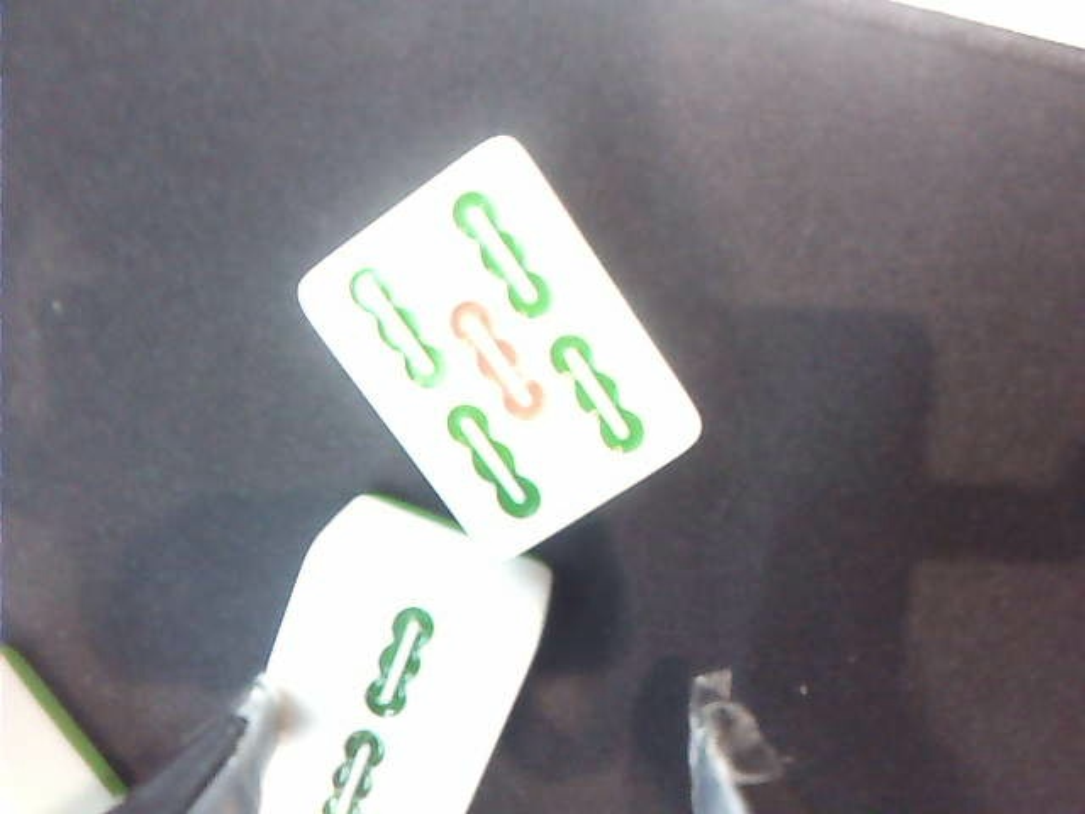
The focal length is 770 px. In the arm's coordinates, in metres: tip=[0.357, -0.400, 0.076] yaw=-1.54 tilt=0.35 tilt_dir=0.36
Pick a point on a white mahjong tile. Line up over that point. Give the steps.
White mahjong tile: pixel (468, 309)
Spot straight below the gripper: (496, 678)
Error right in the image ≈ -0.003 m
Error up in the image ≈ 0.049 m
Image right, in the arm's axes = (cos(yaw), sin(yaw)) = (cos(-1.54), sin(-1.54)) = (0.031, -1.000)
Image up, in the arm's axes = (-sin(yaw), cos(yaw)) = (1.000, 0.031)
Move = error right × image right + error up × image up = -0.003 × (0.031, -1.000) + 0.049 × (1.000, 0.031) = (0.049, 0.005) m
New position = tip + move = (0.357, -0.400) + (0.049, 0.005) = (0.406, -0.395) m
Length of the move = √(0.049² + 0.005²) = 0.049 m
Lined up before the move (within 0.02 m)? 0.049 ≥ 0.02, so no
